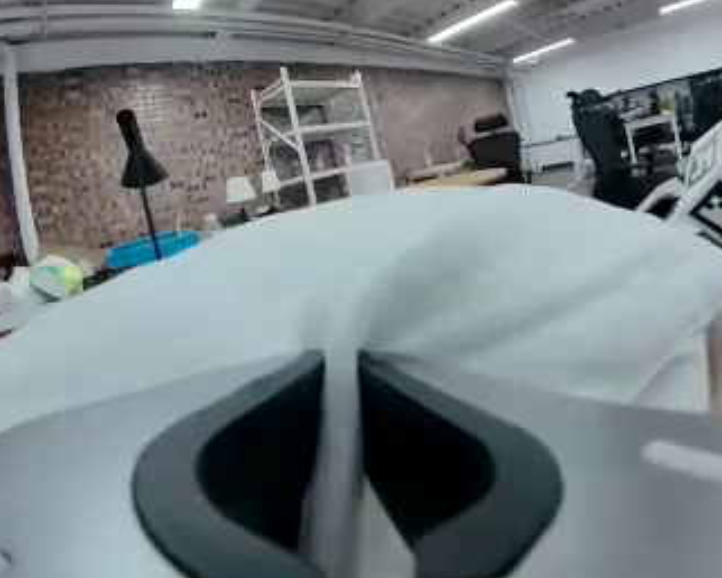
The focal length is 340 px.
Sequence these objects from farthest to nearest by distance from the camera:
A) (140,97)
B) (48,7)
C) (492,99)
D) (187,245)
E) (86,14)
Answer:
1. (492,99)
2. (140,97)
3. (86,14)
4. (48,7)
5. (187,245)

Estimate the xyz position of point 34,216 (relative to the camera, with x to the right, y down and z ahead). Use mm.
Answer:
(-2403, -373, 1849)

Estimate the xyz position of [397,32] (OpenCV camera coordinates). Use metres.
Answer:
(0.636, -3.680, 4.020)

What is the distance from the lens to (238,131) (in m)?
2.820

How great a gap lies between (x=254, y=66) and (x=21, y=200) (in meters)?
2.455

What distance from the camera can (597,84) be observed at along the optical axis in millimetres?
4324

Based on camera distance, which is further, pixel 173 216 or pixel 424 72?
pixel 424 72

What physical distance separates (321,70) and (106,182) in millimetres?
2647

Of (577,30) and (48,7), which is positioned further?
(577,30)

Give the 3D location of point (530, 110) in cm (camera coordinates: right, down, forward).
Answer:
(304.6, -291.3, 508.3)

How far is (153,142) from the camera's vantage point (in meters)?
2.335

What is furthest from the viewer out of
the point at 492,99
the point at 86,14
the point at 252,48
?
the point at 492,99

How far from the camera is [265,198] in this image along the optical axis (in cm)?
302.8

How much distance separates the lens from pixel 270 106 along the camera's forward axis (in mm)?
2952

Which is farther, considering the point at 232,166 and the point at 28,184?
the point at 232,166

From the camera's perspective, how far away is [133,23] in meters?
1.703

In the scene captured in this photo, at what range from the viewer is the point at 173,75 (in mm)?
2311

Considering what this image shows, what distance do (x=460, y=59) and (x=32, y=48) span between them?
18.648ft

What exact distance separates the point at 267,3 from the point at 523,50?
4.442 m

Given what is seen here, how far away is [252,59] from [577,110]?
2.977 m

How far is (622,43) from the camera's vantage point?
12.460 feet

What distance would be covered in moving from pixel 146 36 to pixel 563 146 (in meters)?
6.216

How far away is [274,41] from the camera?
9.367ft
